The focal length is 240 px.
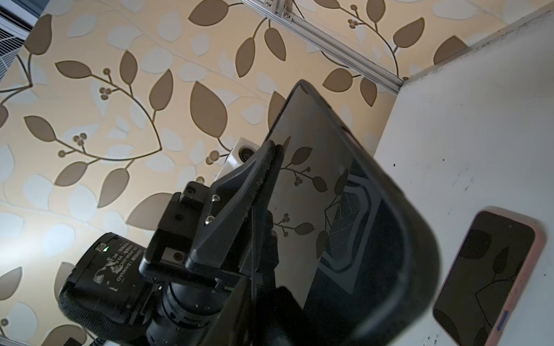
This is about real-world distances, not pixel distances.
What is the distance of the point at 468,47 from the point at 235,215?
58.7 centimetres

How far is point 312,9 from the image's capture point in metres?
0.614

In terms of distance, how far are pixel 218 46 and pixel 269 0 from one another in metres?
0.190

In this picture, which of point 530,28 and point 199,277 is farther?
point 530,28

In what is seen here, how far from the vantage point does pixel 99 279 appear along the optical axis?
205mm

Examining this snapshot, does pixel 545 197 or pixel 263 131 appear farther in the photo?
pixel 263 131

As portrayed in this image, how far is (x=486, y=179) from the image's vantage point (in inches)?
12.58

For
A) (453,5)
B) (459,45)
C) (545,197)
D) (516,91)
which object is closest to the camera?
(545,197)

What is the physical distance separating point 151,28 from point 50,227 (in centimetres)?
54.6

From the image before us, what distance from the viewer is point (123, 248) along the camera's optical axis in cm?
22.5

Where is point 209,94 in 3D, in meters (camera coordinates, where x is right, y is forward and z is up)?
(-0.189, 0.677, 0.211)

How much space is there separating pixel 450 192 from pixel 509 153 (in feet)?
0.306

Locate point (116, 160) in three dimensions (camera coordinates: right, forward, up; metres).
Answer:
(-0.420, 0.655, 0.033)

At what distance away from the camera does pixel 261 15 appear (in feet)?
2.257

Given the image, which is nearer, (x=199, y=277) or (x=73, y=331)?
(x=199, y=277)

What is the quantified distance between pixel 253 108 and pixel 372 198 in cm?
66.5

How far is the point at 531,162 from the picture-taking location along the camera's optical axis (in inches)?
10.72

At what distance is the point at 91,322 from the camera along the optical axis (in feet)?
0.699

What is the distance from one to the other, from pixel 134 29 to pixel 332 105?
594 mm

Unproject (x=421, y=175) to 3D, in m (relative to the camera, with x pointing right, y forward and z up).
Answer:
(0.280, 0.447, -0.003)

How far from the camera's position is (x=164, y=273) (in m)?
0.166

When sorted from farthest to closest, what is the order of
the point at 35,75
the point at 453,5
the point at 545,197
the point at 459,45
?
the point at 35,75, the point at 459,45, the point at 453,5, the point at 545,197

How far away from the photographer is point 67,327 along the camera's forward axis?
2.157 ft
